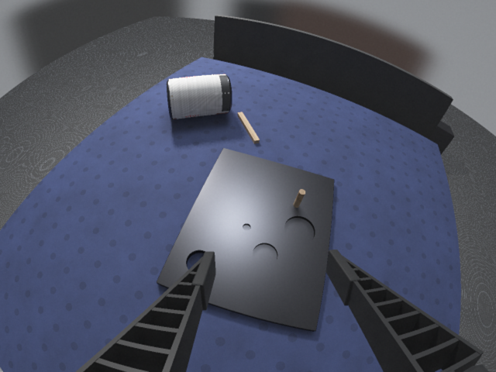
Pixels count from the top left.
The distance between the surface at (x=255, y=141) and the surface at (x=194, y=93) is 12.9 cm.
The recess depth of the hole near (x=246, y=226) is 0.4 cm.
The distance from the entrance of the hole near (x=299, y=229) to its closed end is 0.4 cm.
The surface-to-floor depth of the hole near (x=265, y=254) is 0.4 cm.
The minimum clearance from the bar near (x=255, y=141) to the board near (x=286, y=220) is 3.6 cm.
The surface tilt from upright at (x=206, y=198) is 90°.
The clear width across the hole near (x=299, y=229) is 4.0 cm.
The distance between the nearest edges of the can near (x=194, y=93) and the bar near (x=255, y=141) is 1.5 cm.
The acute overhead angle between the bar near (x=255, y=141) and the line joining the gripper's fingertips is 68°.
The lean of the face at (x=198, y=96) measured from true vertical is 29°.
